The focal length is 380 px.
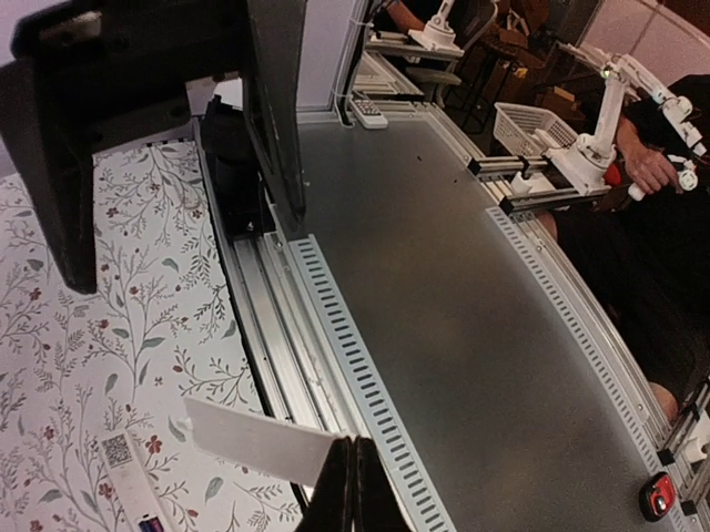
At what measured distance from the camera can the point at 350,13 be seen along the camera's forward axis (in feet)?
1.931

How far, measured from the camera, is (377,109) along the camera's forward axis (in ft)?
2.504

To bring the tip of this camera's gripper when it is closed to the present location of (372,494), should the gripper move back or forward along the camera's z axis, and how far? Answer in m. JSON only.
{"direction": "back", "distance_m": 0.027}

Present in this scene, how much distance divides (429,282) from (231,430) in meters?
0.439

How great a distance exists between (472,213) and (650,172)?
1.252ft

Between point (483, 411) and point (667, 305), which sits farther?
point (667, 305)

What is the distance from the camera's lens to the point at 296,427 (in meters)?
0.102

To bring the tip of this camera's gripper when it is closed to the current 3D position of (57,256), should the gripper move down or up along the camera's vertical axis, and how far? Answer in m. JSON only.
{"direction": "up", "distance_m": 0.054}

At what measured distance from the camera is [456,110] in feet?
8.395

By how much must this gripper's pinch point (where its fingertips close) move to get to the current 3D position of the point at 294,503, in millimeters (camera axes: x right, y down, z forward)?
(-56, 184, 221)

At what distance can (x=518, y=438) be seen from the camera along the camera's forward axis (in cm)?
40.3

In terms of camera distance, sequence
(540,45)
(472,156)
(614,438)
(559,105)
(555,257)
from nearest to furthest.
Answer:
(614,438), (555,257), (472,156), (559,105), (540,45)

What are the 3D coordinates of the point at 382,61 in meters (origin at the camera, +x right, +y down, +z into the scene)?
(0.086, -0.573, 0.988)

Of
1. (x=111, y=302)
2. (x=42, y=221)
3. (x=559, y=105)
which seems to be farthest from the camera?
(x=559, y=105)

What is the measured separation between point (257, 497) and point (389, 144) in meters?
0.630

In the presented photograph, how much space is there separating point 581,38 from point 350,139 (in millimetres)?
3245

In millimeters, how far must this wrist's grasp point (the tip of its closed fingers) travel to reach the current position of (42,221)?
111

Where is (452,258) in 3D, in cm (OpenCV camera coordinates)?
(15.2, -0.3, 56.3)

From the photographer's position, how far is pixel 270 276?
0.466 m

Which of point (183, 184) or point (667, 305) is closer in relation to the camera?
point (183, 184)

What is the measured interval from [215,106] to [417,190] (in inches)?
14.51

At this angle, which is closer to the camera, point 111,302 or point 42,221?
point 42,221

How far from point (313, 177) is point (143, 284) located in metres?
0.312

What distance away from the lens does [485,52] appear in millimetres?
2340

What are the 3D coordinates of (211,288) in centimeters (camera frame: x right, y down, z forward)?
(-17.0, 3.4, 43.7)

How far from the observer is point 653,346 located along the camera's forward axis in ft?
2.023

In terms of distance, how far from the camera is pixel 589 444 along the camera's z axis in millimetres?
413
